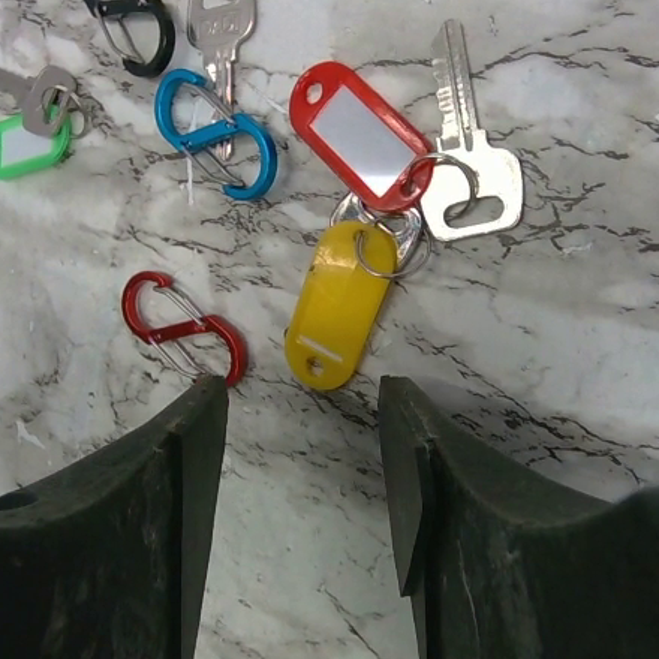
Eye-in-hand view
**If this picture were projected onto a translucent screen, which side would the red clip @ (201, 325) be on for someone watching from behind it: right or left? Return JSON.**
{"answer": "right"}

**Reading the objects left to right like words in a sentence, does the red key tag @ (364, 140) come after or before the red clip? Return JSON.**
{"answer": "after"}

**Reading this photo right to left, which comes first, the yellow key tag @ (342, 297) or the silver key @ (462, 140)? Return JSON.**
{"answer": "the silver key"}

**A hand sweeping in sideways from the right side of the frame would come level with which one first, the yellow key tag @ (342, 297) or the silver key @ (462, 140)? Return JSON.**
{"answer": "the silver key"}

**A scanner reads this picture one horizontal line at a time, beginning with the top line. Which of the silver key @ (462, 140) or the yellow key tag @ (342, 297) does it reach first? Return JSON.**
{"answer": "the silver key"}

